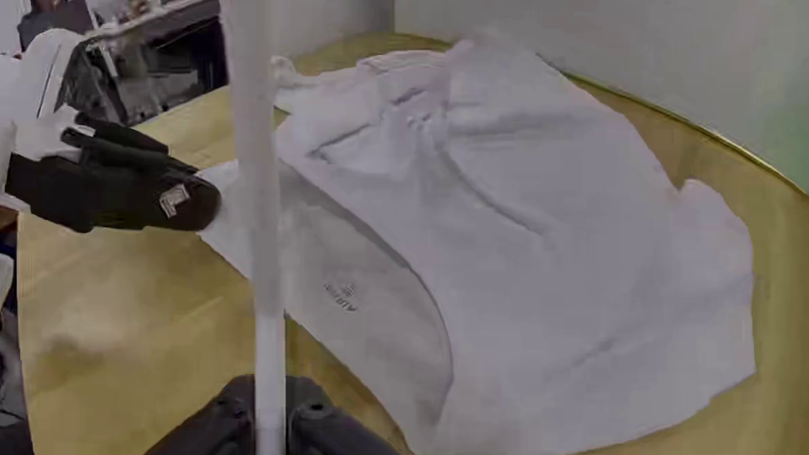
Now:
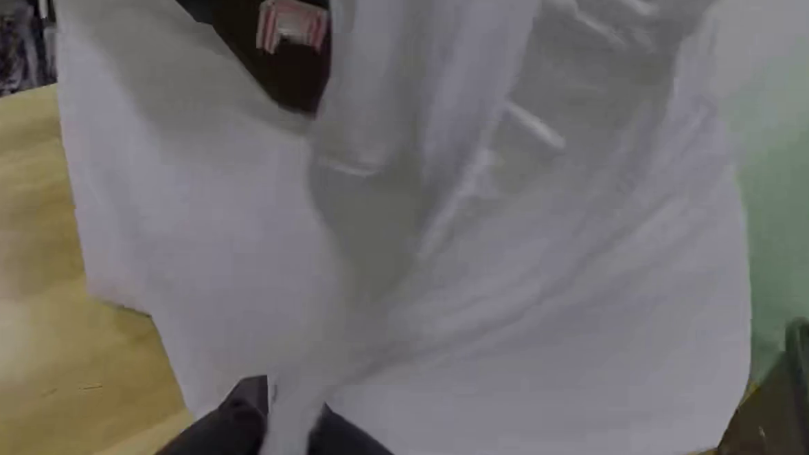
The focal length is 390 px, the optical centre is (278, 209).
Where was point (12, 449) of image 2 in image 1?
out of view
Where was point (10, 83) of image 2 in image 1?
hidden
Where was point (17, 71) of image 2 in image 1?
hidden
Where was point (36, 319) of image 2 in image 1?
[134, 372]
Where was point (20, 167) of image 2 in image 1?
hidden
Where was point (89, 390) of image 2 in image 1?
hidden
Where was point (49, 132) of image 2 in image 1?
hidden
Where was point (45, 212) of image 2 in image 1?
[133, 259]
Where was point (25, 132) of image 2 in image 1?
hidden
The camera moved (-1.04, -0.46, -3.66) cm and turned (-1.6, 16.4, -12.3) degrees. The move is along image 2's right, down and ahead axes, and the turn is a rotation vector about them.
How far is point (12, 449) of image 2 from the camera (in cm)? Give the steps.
In image 1: out of view, so can't triangulate
Depth: about 17.3 cm
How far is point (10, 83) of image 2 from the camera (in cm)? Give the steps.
In image 1: hidden, so can't triangulate
Depth: about 160.7 cm
